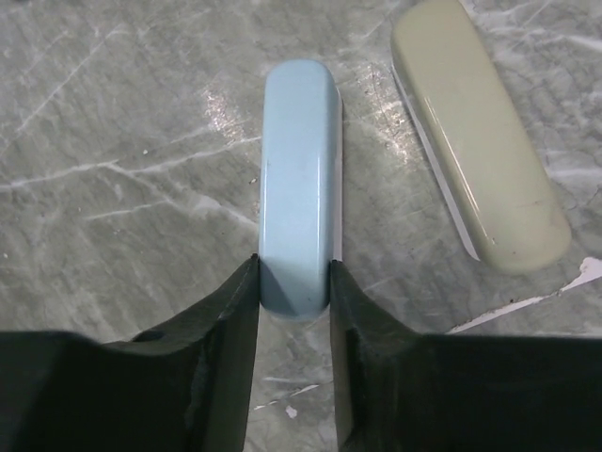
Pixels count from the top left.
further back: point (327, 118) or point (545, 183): point (327, 118)
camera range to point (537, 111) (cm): 16.0
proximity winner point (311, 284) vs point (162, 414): point (162, 414)
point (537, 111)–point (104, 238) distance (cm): 23.6
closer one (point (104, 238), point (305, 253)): point (305, 253)
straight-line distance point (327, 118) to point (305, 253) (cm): 5.3
